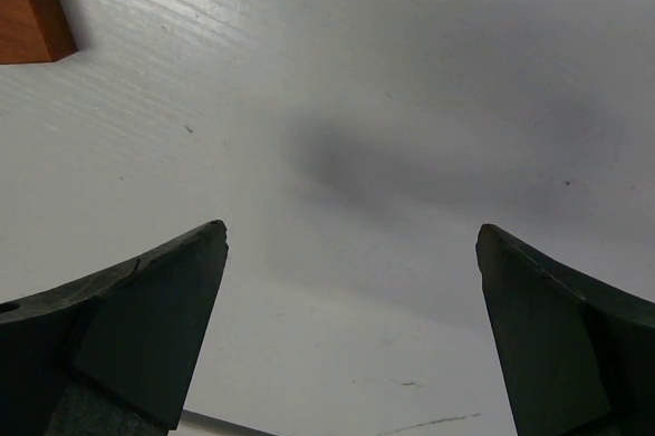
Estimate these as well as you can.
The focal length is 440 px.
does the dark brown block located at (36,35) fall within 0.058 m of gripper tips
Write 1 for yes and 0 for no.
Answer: 0
